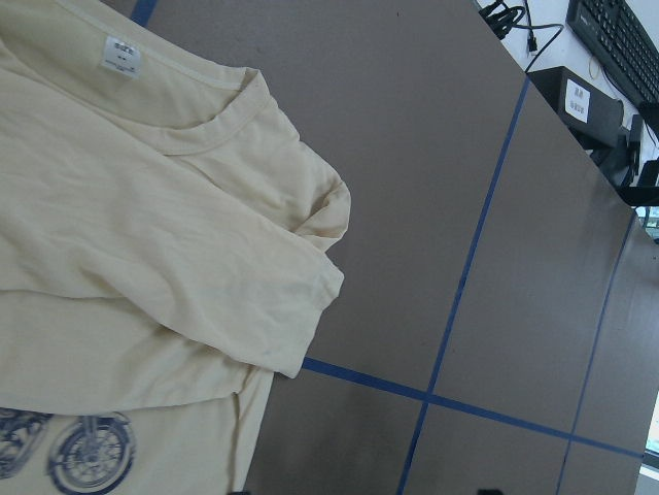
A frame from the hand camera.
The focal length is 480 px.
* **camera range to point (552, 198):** 0.65 m
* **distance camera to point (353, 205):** 0.43 m
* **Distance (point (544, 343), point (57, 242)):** 0.63 m
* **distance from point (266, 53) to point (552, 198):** 0.47 m
